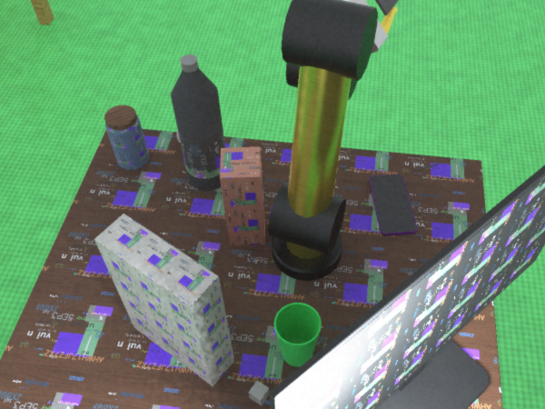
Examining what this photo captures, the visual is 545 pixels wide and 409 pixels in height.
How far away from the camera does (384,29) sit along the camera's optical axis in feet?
3.856

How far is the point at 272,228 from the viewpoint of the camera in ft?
3.534

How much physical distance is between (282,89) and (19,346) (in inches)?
72.40

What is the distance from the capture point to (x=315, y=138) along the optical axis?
945 mm

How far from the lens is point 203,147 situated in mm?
1187

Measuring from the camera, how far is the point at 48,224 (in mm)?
2255

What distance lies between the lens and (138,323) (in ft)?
3.454

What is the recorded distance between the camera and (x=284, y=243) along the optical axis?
3.799 feet

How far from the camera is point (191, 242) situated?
47.60 inches

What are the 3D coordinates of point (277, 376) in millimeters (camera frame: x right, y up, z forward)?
(9, -293, 1030)

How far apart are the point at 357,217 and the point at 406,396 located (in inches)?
15.05

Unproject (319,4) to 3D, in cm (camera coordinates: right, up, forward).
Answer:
(6.6, 27.9, 84.1)

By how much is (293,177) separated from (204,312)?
288 mm

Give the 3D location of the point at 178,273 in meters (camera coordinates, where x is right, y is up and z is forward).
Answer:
(-0.129, -0.094, 0.839)

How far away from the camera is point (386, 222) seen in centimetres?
121.4

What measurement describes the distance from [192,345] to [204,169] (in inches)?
16.50
